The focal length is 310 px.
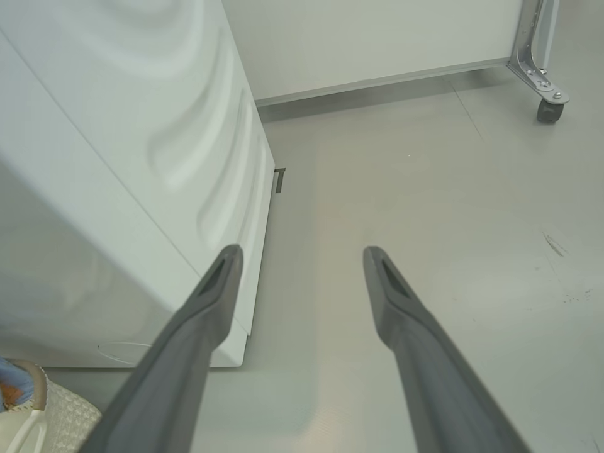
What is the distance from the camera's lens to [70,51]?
0.602 ft

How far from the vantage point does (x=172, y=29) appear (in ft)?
0.997

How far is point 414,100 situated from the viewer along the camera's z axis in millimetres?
777

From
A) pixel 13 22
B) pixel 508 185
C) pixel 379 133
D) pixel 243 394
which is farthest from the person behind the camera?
pixel 379 133

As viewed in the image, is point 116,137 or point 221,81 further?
point 221,81

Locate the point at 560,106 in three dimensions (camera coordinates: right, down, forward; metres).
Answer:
(0.499, -0.233, 0.599)

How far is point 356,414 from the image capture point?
364mm

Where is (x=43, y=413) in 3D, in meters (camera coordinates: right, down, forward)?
(-0.260, 0.189, 0.290)

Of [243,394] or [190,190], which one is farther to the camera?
[243,394]

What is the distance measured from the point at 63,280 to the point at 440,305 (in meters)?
0.432

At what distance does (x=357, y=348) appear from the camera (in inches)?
16.29

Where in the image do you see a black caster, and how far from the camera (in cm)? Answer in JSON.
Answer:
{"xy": [546, 111], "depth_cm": 61.7}

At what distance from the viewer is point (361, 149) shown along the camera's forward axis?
69.0 centimetres

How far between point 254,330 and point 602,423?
0.412 meters

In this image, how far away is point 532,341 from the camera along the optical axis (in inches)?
15.03

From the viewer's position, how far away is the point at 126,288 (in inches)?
9.39

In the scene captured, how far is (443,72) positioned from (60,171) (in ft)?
2.510

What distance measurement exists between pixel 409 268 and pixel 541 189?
0.275 m
